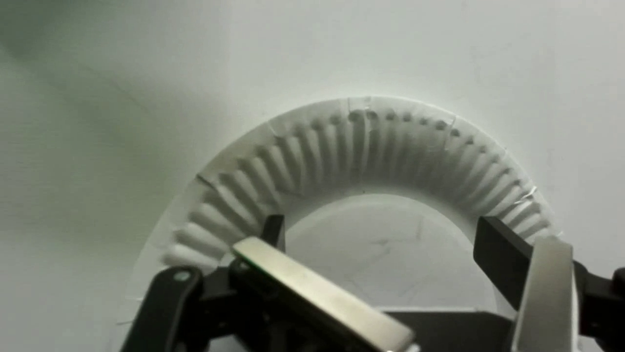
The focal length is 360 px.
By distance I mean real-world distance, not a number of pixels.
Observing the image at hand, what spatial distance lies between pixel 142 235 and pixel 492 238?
144 mm

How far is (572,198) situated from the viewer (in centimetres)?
21.2

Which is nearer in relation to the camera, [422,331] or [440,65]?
[422,331]

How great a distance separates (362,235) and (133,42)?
130 mm

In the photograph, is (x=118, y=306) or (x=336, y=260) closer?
(x=118, y=306)

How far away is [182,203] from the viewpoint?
140 mm

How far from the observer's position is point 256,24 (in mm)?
160

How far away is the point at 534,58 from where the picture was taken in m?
0.206

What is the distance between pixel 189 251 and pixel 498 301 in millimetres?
161

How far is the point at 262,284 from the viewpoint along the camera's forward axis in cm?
10.1

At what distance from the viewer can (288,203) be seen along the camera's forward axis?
0.159 metres

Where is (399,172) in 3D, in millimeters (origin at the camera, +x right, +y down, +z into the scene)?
(41, -3, 172)

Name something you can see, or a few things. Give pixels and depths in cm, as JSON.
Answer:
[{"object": "white plate", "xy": [390, 156], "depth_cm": 16.7}]

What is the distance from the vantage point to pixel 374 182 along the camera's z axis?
0.565 feet

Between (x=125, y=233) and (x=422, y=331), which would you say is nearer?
(x=422, y=331)

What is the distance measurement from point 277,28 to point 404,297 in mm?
142

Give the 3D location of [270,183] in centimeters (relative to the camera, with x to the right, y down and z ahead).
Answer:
(-1.8, 0.2, 15.2)

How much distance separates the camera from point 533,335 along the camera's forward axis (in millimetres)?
75
